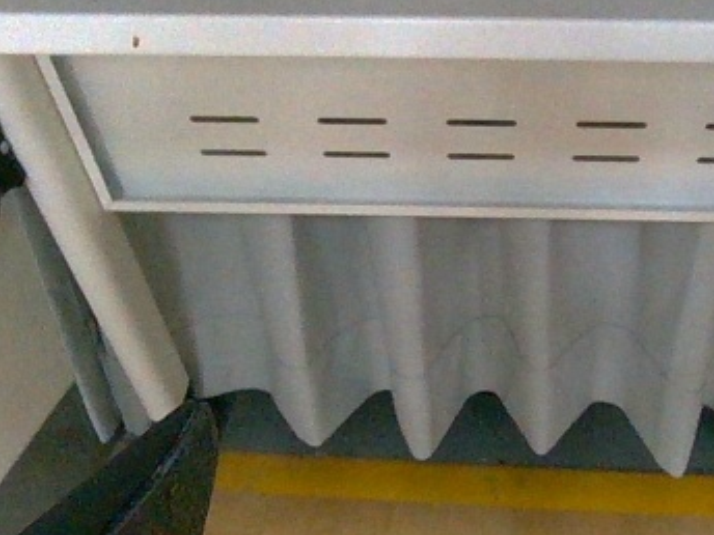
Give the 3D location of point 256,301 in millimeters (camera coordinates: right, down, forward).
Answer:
(-90, 31, 782)

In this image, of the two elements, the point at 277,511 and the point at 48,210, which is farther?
the point at 277,511

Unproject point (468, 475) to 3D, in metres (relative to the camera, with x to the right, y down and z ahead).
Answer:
(0.110, 0.204, 0.812)

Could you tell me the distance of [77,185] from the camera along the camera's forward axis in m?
0.598

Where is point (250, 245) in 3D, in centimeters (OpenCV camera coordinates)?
(-8.9, -1.9, 72.4)

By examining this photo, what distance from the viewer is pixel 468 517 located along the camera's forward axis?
2.540ft

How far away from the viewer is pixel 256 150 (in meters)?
0.570

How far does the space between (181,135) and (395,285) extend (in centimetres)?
22.5

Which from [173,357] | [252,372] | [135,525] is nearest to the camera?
[135,525]

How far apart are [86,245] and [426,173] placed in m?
0.254

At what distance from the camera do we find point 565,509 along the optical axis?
76.9cm

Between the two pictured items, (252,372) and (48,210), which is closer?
(48,210)

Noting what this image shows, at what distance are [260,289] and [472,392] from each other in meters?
0.234

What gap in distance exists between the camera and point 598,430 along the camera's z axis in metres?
0.813

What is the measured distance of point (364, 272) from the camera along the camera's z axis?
760mm

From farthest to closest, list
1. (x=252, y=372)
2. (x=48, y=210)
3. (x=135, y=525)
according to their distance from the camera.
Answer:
1. (x=252, y=372)
2. (x=48, y=210)
3. (x=135, y=525)

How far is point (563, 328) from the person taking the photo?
29.37 inches

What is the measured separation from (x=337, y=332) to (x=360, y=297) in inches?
1.66

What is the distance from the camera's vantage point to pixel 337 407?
0.829m

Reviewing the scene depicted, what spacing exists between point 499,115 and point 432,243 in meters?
0.192

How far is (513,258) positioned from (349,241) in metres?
0.147

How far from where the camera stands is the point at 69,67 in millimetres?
526

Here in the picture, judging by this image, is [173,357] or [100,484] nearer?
[100,484]
